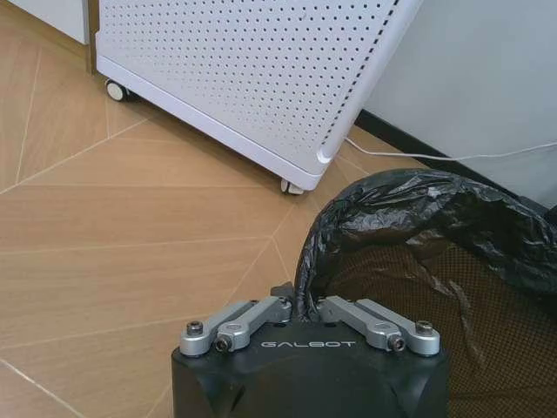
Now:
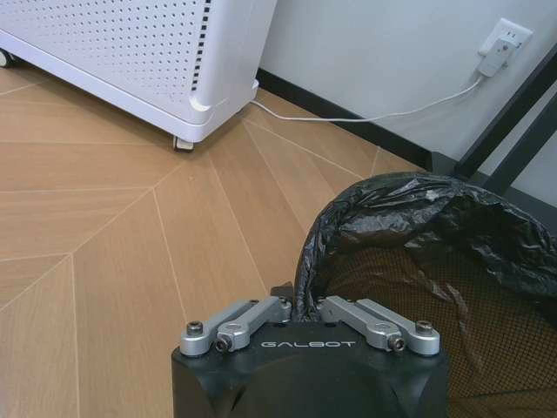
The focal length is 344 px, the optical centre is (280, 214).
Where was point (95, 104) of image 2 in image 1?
[203, 140]
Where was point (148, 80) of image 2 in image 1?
[275, 131]
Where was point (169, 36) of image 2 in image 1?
[310, 94]
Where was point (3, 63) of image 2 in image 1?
[120, 97]
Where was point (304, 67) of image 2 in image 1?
[391, 102]
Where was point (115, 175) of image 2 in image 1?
[237, 223]
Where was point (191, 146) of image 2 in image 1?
[301, 192]
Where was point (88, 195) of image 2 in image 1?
[219, 246]
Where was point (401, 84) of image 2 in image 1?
[494, 127]
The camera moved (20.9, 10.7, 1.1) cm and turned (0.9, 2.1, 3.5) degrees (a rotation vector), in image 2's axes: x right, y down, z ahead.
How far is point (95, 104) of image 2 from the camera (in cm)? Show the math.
Match in image 1: (203, 140)
Lens distortion: small
Without the rotation = (203, 140) rotated by (-0.9, -2.1, -3.5) degrees = (186, 150)
Shift in x = 186 - 95 = 91 px
Pixels from centre = 186 - 280 = -94 px
Depth = (focal length * move right - pixels from centre * move ahead) / shift = (344 * 20.9 - (-94) * 1.1) / 91 = (7189.6 - (-103.4)) / 91 = 7293 / 91 = 80.1 cm
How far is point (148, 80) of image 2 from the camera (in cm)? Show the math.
Match in image 1: (275, 131)
Lens distortion: small
Without the rotation = (275, 131) rotated by (-0.9, -2.1, -3.5) degrees = (258, 137)
Shift in x = 258 - 148 = 110 px
Pixels from centre = 258 - 280 = -22 px
Depth = (focal length * move right - pixels from centre * move ahead) / shift = (344 * 20.9 - (-22) * 1.1) / 110 = (7189.6 - (-24.2)) / 110 = 7213.8 / 110 = 65.6 cm
